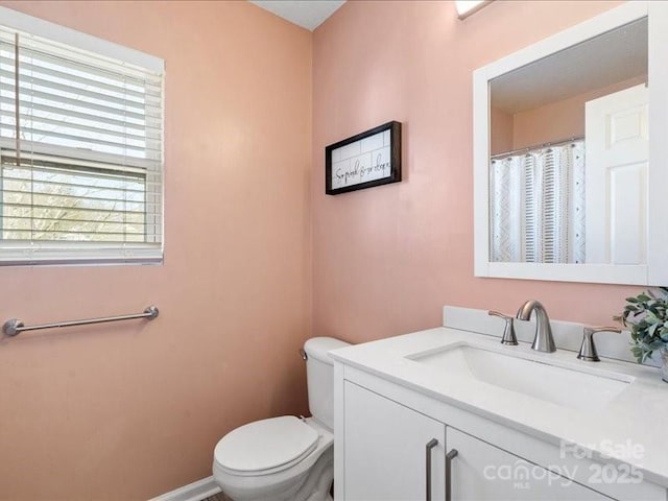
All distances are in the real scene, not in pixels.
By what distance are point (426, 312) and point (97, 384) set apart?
1.36 meters

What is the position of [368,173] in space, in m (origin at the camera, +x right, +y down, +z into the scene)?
(0.16, -0.36, 1.68)

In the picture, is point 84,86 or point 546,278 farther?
point 84,86

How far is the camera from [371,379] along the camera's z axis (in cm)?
95

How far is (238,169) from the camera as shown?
1.83 metres

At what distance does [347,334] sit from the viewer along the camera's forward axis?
6.02ft

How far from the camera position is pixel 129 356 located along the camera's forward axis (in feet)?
5.02

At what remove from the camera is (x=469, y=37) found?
4.32 feet

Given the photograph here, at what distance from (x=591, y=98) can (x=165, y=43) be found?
1.68m

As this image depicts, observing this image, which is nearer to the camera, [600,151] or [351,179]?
[600,151]

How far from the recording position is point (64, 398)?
4.56ft

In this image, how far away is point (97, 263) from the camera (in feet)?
4.79

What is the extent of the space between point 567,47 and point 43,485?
7.64 feet

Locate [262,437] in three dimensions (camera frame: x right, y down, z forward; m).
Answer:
(-0.29, 0.77, 1.49)

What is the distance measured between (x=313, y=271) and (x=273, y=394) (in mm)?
692

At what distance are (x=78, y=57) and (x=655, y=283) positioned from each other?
2.07m

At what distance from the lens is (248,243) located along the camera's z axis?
1.86 metres

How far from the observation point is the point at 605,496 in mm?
550

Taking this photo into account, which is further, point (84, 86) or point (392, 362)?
point (84, 86)

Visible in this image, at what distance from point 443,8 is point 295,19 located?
3.08ft

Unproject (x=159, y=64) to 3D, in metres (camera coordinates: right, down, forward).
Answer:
(-0.77, -0.82, 1.59)
